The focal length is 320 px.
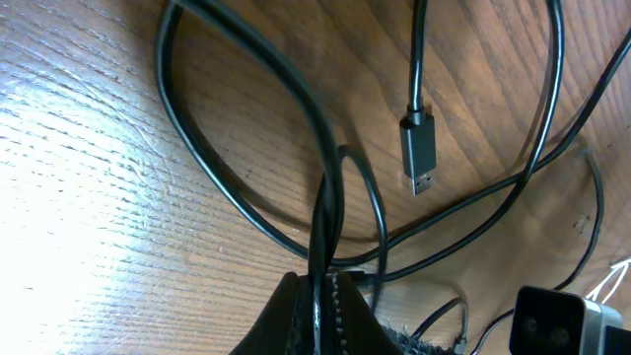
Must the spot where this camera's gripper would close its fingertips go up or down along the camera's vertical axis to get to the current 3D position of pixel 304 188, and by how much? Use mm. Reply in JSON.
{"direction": "up", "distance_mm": 29}

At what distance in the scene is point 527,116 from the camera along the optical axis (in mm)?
174

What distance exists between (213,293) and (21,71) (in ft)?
0.349

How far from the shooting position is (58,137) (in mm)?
89

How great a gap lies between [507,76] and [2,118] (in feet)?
0.618

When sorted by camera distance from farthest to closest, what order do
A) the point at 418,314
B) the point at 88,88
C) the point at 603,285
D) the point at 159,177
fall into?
the point at 603,285
the point at 418,314
the point at 159,177
the point at 88,88

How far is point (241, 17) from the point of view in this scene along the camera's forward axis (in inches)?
3.60

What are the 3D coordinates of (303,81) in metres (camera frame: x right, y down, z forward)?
(-0.005, -0.032, 0.106)

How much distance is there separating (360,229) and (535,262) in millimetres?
225

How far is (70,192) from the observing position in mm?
98

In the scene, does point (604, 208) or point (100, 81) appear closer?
point (100, 81)

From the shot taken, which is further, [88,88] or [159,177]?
[159,177]

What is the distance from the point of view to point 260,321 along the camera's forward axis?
65 millimetres

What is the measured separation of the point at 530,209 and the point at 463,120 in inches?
4.98

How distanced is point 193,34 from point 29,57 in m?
0.040

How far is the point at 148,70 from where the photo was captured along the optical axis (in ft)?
0.296

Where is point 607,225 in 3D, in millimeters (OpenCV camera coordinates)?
(294, 48, 321)

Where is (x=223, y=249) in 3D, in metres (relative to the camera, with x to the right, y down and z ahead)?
(-0.040, 0.030, 0.135)

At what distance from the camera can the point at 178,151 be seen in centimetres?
10.6

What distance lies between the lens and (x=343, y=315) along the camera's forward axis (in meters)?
0.068

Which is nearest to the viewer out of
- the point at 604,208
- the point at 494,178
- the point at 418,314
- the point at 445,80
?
the point at 445,80

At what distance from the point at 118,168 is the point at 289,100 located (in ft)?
0.195

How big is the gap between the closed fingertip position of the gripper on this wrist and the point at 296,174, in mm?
50

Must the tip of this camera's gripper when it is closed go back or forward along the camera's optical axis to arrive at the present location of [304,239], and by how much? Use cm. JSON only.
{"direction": "forward", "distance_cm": 5.6}

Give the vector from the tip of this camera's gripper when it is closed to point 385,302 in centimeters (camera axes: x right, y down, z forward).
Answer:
(4.7, 5.0, 11.9)

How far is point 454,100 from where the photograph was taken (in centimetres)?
14.5
